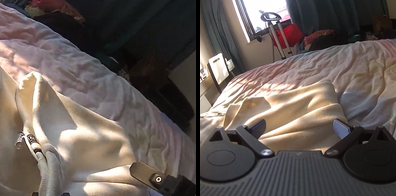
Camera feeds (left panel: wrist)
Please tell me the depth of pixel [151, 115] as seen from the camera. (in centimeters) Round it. 84 centimeters.
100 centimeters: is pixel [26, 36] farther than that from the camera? No.
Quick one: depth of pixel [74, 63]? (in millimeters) 610 millimeters.
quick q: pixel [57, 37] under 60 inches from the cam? Yes.
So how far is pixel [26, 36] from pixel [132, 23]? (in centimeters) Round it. 145 centimeters.
